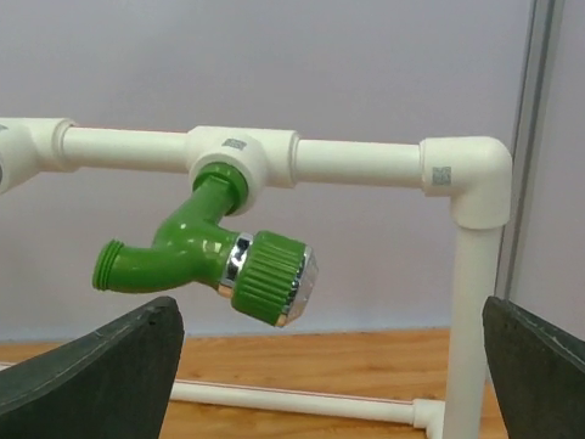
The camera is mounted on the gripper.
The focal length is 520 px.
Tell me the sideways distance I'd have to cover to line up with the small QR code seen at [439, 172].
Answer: right: 2.4 inches
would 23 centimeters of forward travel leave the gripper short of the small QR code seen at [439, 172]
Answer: no
